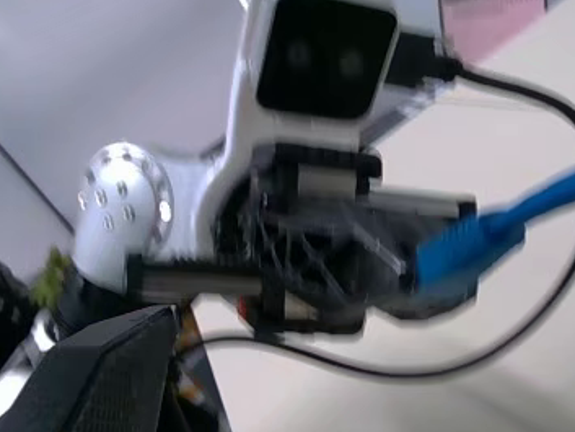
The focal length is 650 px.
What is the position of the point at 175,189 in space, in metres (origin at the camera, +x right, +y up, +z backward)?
(-0.048, 0.011, -0.279)

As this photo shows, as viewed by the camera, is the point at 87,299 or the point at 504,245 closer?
the point at 504,245

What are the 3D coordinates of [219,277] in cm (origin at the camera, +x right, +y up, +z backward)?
(-1.9, -1.8, -18.3)

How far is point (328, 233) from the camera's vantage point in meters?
0.188

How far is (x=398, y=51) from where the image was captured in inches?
8.28

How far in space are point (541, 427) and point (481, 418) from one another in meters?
0.034

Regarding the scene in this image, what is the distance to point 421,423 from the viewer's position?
341 mm

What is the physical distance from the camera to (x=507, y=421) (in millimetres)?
308

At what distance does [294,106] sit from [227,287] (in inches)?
2.43

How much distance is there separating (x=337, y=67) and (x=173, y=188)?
10.8 centimetres

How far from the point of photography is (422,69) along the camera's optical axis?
21.1cm

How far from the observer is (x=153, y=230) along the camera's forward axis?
11.16 inches

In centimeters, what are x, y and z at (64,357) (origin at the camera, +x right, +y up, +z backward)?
(-2.7, -1.7, -7.8)

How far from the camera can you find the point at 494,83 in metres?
0.229

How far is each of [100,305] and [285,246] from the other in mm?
147

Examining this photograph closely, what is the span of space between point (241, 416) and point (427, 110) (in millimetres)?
450

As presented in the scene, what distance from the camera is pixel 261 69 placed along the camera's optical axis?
19.9 cm

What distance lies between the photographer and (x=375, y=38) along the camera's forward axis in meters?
0.197

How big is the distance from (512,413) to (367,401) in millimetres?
94
